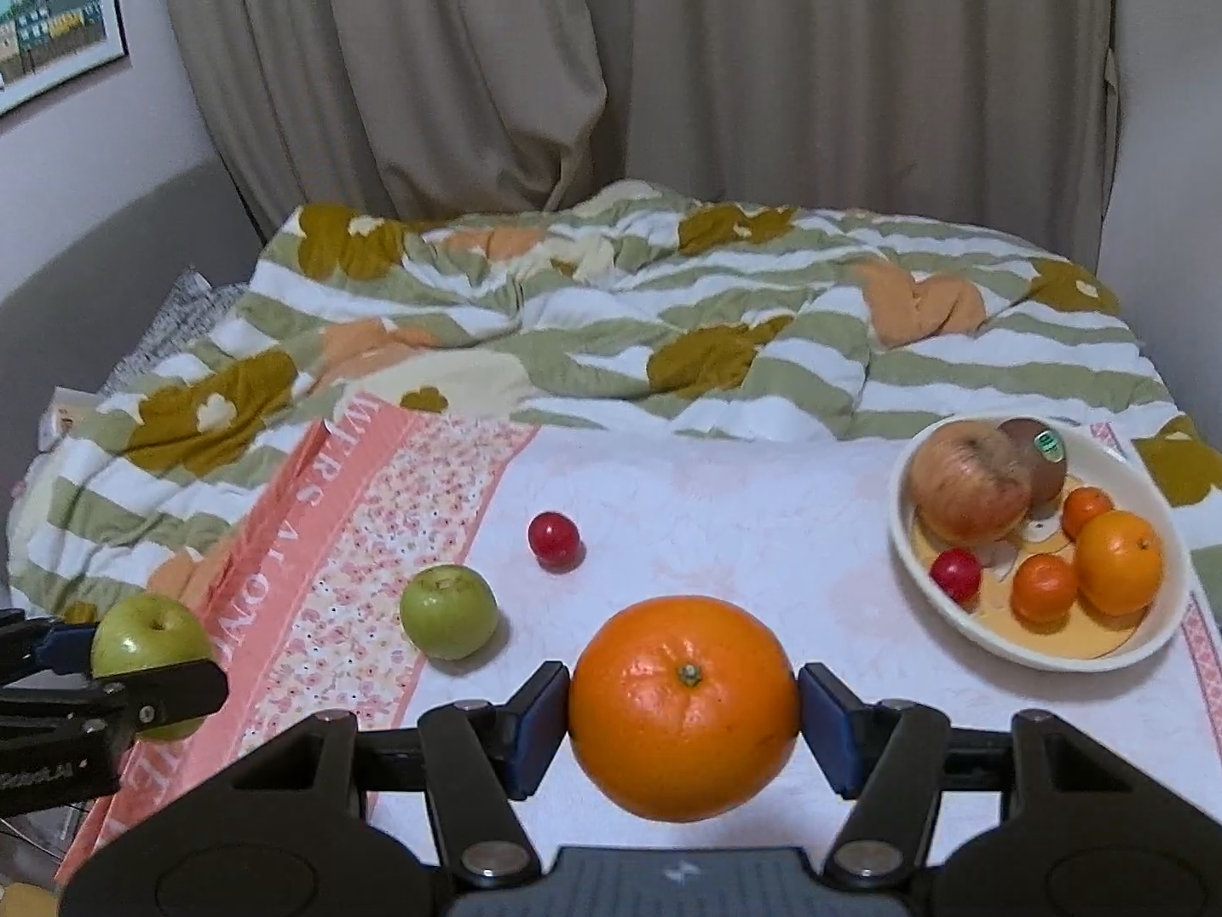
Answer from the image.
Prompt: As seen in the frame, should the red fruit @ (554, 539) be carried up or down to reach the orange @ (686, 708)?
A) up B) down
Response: B

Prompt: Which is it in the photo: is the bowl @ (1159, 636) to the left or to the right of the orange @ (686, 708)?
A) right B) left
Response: A

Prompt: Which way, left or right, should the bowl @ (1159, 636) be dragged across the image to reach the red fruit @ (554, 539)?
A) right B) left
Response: B

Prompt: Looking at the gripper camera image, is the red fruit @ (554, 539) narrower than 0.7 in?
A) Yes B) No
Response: B

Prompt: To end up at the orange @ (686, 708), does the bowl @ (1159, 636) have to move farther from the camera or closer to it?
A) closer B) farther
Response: A

